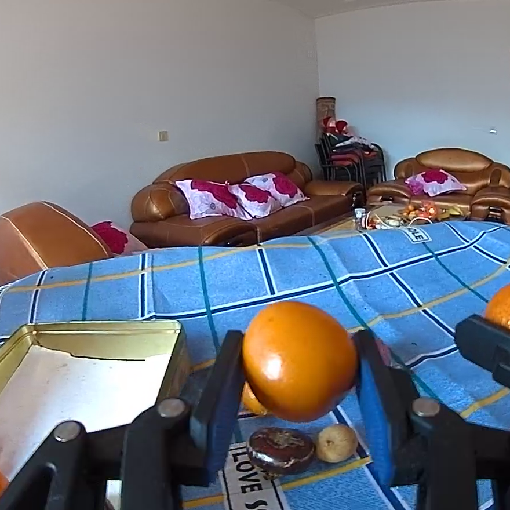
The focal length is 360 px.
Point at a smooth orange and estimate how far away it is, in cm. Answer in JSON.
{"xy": [301, 359], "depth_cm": 9.4}
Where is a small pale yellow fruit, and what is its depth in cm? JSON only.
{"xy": [337, 443], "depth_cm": 19.9}
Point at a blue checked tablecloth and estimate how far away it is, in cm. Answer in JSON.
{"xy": [367, 272], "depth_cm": 44.2}
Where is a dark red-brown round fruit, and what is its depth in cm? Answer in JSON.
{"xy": [280, 452], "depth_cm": 18.7}
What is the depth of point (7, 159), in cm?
166.2
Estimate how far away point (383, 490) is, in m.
0.177
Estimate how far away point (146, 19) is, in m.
2.291
